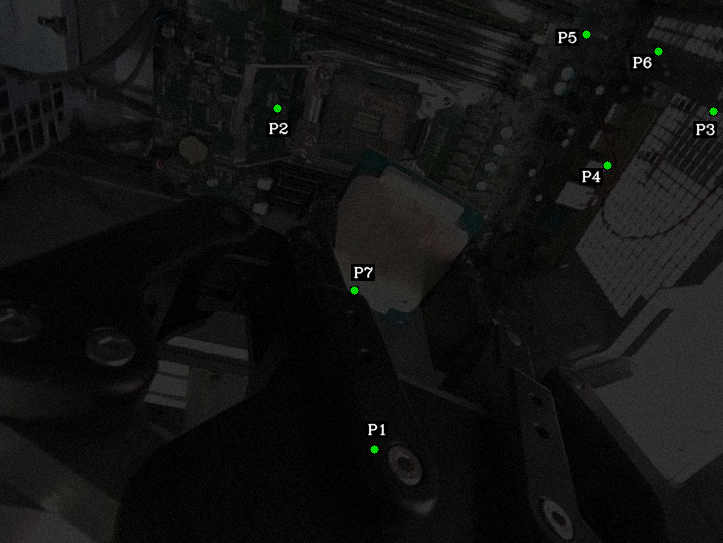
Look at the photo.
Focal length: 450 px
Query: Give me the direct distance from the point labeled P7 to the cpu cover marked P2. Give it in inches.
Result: 7.7 inches
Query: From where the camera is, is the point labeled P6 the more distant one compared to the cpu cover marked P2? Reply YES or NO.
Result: NO
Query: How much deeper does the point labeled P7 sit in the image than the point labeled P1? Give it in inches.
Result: 3.7 inches
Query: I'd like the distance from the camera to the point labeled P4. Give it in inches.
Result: 11.4 inches
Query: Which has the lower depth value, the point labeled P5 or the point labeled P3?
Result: the point labeled P3
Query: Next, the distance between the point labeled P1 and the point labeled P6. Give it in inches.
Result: 11.4 inches
